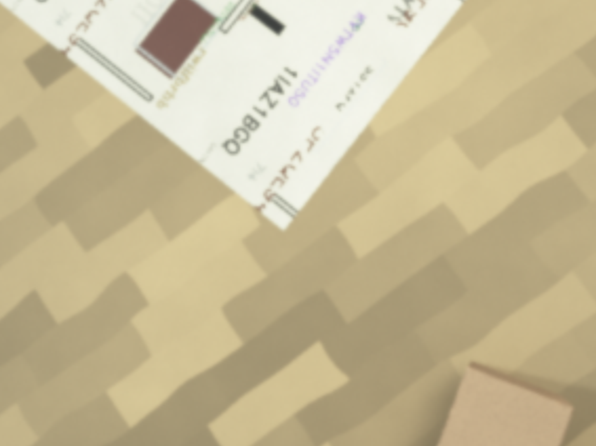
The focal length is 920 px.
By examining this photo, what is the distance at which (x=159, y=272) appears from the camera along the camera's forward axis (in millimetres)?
440

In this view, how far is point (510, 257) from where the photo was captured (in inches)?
15.98

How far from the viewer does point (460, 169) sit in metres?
0.415

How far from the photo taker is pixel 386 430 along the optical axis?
1.342 feet

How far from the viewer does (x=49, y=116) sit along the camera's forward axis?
461mm

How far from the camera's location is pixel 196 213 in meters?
0.439

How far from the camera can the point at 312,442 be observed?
41.5cm

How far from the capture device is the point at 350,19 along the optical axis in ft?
1.423
